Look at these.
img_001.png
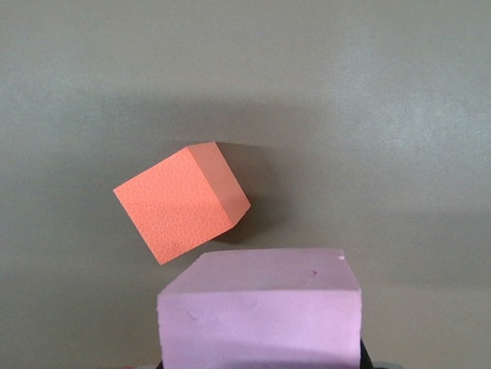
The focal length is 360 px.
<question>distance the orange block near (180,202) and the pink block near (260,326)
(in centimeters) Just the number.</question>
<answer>14.0</answer>
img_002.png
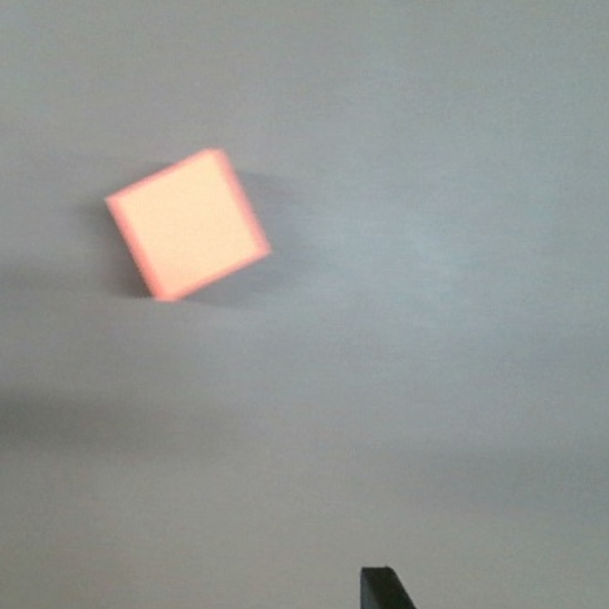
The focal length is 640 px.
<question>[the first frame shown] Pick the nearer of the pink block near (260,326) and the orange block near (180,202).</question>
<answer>pink block</answer>
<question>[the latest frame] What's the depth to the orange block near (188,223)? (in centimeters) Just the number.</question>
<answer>33.0</answer>
